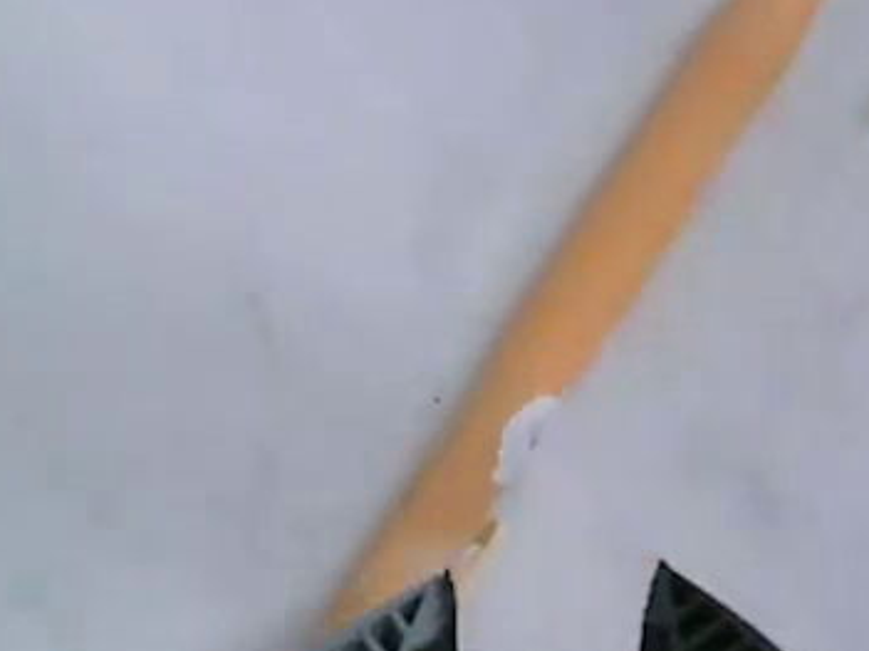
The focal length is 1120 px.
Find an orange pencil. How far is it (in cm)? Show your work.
Position in the image: (441, 523)
Edges: (554, 258), (629, 305)
Size in pixels = √((629 - 554)² + (305 - 258)²) = 89 px
Real size ≈ 1.2 cm
Depth = focal length × real size / size in pixels = 1120 × 1.2 / 89 = 15.1 cm
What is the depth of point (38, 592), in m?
0.157
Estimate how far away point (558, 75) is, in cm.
14.7
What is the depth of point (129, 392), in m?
0.154
